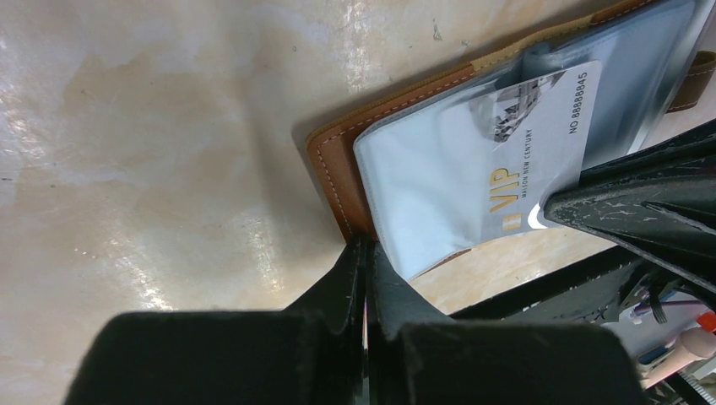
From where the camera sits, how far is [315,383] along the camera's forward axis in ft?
0.110

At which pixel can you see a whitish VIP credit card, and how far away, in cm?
[540,139], 13.5 cm

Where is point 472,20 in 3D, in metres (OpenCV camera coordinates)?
(0.033, -0.055, 0.109)

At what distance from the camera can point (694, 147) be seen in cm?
12.5

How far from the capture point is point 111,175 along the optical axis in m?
0.096

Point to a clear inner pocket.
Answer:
(422, 177)

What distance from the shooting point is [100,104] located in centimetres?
8.5

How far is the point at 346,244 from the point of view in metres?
0.146

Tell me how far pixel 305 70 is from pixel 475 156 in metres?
0.070

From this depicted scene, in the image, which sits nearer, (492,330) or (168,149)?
(492,330)

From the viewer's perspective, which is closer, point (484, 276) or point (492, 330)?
point (492, 330)

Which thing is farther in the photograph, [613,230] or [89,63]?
[613,230]

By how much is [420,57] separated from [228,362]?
0.102m

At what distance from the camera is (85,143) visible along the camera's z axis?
3.49 inches

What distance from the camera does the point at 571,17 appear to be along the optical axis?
0.123 meters

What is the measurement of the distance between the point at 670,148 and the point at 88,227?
0.194 metres

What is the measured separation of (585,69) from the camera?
11.7 centimetres

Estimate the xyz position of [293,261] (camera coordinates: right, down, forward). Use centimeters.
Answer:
(-2.8, 2.3, 14.5)

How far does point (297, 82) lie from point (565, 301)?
305mm
